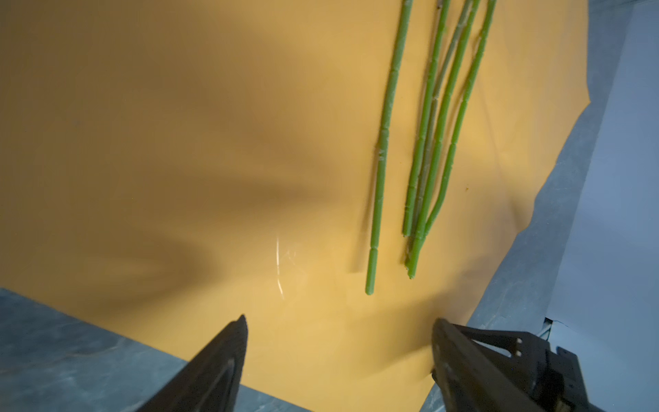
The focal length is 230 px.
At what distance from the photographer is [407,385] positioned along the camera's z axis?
24.2cm

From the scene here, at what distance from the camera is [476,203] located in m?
0.248

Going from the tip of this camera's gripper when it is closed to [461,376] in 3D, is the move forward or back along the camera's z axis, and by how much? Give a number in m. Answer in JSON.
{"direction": "back", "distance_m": 0.021}

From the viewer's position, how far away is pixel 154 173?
0.311 feet

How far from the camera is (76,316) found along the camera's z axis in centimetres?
9.0

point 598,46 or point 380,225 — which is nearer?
point 380,225

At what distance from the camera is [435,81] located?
0.583ft

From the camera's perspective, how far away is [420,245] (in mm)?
200

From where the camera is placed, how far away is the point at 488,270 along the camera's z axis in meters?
0.301

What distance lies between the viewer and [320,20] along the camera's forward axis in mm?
120

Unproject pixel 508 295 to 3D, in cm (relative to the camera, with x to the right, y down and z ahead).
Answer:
(27.4, 13.5, 36.2)

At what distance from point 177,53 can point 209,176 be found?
4.7 centimetres

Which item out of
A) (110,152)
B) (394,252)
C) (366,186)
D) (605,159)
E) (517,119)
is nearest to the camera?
(110,152)

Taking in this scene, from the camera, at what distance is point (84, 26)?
7.7 centimetres

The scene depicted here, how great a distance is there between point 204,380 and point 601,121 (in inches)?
30.20

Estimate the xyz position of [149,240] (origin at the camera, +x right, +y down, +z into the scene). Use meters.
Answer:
(-0.078, 0.015, 0.098)

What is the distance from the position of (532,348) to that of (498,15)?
28.1 cm

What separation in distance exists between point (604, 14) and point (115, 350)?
0.689 m

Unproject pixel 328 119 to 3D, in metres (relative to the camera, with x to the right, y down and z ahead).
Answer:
(-0.003, -0.045, 0.133)

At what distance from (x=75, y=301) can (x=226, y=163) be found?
0.075 metres

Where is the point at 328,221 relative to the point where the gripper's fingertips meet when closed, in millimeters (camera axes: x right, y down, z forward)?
(-2, -40, 53)

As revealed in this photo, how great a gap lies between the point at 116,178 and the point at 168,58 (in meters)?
0.048

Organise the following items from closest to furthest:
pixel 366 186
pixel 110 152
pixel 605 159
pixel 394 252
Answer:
pixel 110 152 < pixel 366 186 < pixel 394 252 < pixel 605 159

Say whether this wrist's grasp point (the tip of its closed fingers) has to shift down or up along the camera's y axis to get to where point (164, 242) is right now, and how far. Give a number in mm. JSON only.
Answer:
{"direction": "up", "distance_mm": 35}

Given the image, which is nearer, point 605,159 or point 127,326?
point 127,326

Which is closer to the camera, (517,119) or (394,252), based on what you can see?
(394,252)

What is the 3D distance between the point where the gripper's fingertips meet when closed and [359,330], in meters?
0.102
